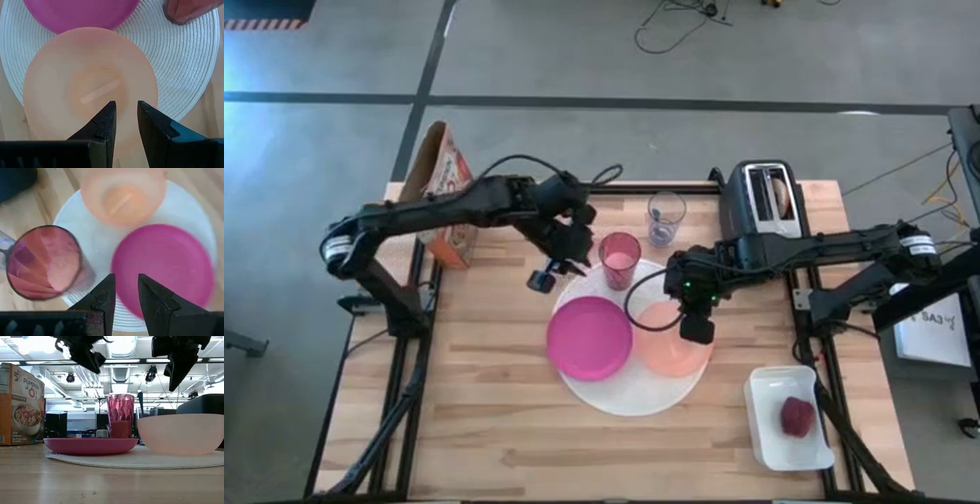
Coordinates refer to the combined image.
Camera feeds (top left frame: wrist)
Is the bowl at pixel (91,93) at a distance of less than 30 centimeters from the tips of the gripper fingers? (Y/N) Y
